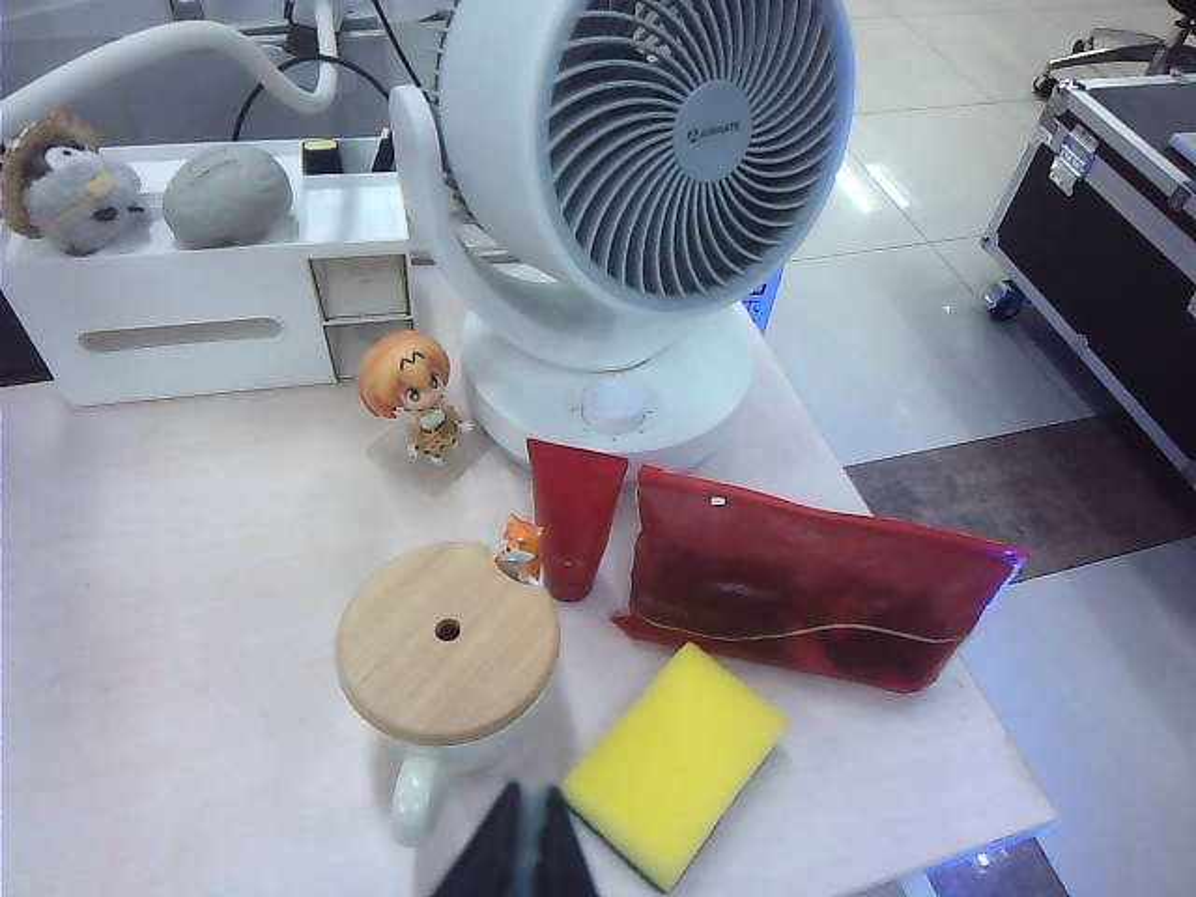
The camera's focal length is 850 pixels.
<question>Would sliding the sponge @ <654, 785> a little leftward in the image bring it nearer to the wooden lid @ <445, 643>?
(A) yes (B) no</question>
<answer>(A)</answer>
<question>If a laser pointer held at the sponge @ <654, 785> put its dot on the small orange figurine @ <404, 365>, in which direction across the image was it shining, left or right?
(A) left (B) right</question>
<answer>(A)</answer>
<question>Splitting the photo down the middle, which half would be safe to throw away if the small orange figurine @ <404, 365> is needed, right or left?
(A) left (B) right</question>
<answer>(B)</answer>
